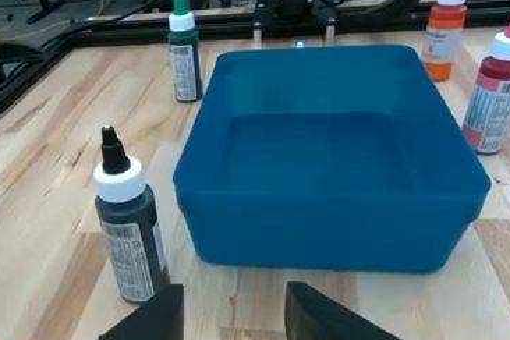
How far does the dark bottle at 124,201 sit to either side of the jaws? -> 5.1cm left
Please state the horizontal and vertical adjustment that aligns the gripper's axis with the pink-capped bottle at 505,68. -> 22.9cm right, 5.2cm up
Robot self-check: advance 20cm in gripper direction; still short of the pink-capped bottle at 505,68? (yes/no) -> yes
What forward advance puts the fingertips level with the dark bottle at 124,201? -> 14.5cm
